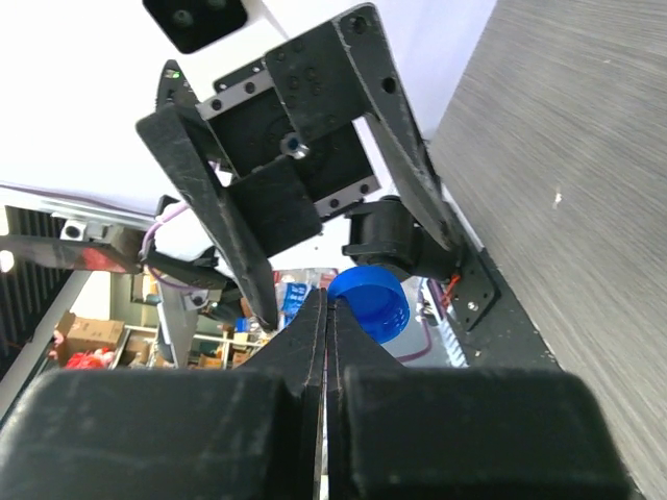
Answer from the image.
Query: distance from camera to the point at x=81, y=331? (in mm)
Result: 3586 mm
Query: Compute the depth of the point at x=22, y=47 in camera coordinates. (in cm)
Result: 59.3 cm
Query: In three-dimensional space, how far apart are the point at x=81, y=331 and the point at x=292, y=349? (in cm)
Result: 421.1 cm
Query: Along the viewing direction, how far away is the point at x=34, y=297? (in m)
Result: 3.312 m
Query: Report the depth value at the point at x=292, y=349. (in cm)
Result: 8.9 cm
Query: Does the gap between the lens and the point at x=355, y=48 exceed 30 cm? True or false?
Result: false
